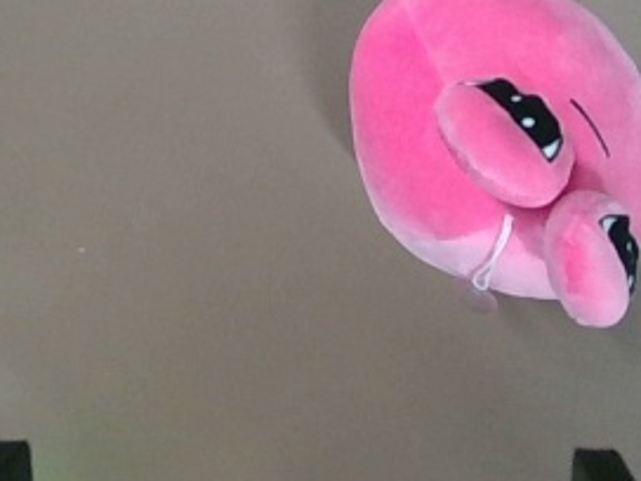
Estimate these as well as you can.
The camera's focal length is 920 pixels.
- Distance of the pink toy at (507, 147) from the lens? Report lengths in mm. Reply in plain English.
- Looking through the camera, the pink toy at (507, 147) is about 359 mm away.
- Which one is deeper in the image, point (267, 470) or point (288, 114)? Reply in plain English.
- Out of point (288, 114) and point (267, 470), the one further from the camera is point (267, 470).
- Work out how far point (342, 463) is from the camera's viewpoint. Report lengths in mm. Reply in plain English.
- The depth of point (342, 463) is 643 mm.
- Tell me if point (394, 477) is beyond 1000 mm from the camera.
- no
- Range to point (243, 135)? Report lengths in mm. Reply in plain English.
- The range from the camera to point (243, 135) is 576 mm.
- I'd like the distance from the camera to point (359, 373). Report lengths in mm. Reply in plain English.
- The z-distance from the camera to point (359, 373) is 617 mm.
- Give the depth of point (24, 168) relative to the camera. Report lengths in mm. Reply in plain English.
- Point (24, 168) lies at roughly 613 mm from the camera.
